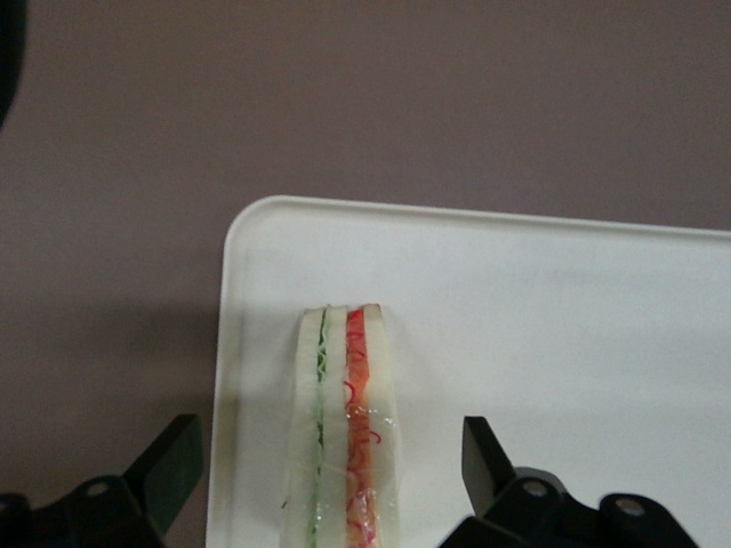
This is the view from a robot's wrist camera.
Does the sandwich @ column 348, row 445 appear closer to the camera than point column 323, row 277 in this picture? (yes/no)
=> Yes
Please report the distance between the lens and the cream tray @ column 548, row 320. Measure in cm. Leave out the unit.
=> 28.4
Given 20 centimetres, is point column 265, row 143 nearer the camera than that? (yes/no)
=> No
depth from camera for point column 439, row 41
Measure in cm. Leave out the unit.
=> 28.0
